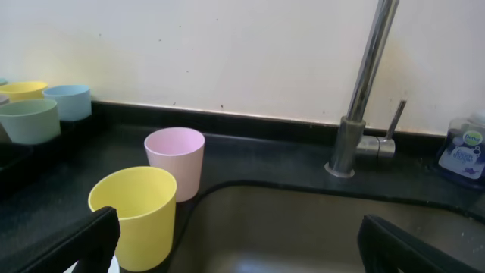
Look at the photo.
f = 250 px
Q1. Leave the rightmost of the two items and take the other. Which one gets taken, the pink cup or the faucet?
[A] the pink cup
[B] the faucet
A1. A

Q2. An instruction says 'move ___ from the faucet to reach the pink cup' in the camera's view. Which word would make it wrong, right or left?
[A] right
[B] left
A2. A

